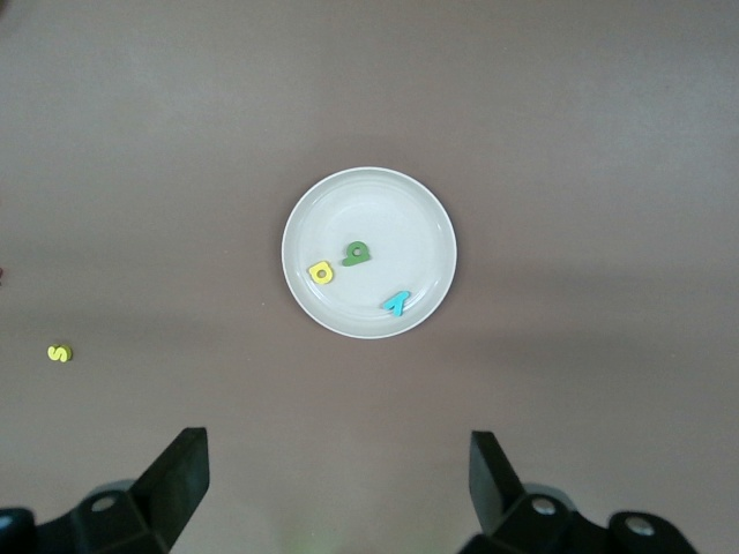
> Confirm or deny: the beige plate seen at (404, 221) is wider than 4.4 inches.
Yes.
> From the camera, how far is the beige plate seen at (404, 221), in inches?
20.2 inches.
